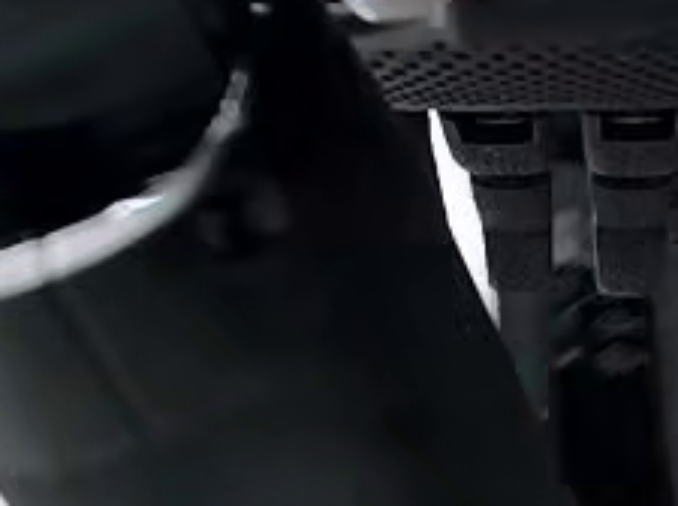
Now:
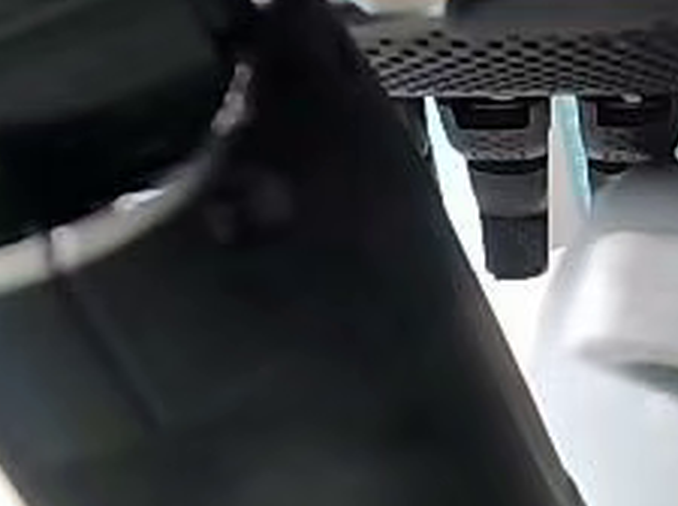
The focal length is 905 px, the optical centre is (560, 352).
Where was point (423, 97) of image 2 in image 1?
on the gripper
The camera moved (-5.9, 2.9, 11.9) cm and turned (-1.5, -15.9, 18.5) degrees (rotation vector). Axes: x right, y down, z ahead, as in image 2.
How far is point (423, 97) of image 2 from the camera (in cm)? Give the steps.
In image 1: it moves with the camera, so can't triangulate
Depth: about 8.7 cm
